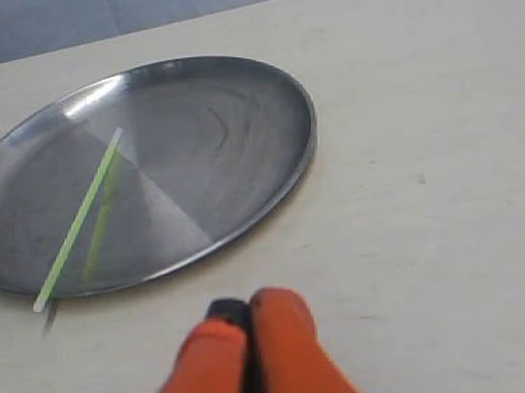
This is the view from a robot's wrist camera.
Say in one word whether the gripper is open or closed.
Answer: Closed
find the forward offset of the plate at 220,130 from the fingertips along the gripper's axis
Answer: about 37.1 cm
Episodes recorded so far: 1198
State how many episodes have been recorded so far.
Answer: 1198 episodes
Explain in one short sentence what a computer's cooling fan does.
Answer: It moves air through the computer to carry heat away from its parts.
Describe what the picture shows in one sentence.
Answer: A thin light green stick rests across the edge of a round metal tray on a pale surface, with an orange and black gripper in the foreground.
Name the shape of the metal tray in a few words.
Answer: Round and shallow
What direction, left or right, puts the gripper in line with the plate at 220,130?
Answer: left
